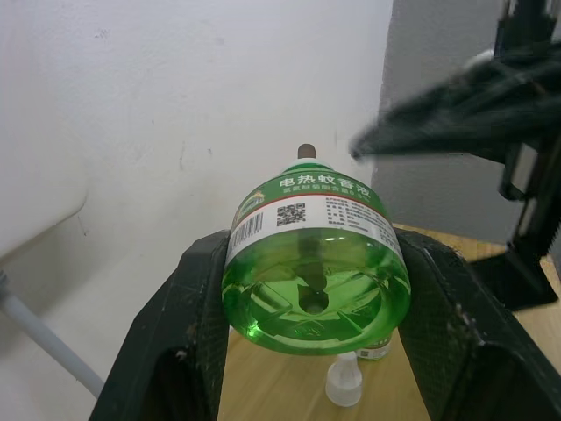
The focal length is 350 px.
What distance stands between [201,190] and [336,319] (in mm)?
188

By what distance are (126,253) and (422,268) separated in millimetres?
178

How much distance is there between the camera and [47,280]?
0.16 meters

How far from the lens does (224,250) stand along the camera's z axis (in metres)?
0.08

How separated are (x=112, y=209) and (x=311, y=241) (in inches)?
6.12

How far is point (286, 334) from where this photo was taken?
84 millimetres

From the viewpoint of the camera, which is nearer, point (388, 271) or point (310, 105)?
point (388, 271)

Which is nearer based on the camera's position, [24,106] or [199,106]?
[24,106]

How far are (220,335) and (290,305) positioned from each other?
17mm

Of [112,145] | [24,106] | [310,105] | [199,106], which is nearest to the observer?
[24,106]

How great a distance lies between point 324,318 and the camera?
81mm

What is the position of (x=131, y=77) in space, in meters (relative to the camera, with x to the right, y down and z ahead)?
(-0.079, -0.072, 0.187)

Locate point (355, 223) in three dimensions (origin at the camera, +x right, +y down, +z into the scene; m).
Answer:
(0.016, 0.003, 0.071)

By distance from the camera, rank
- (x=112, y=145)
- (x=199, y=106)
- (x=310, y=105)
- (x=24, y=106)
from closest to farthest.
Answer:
(x=24, y=106), (x=112, y=145), (x=199, y=106), (x=310, y=105)

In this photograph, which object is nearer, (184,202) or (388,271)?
(388,271)

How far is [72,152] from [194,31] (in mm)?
127

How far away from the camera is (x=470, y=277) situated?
0.217 feet

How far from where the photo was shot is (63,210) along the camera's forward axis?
0.14 meters

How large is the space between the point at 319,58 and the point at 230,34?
167mm

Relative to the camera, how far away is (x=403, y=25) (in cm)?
57.9

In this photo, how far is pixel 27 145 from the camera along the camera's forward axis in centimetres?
12.2

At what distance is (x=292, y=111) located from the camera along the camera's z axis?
1.165 ft

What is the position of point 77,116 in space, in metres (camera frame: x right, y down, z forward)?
(-0.095, -0.045, 0.165)
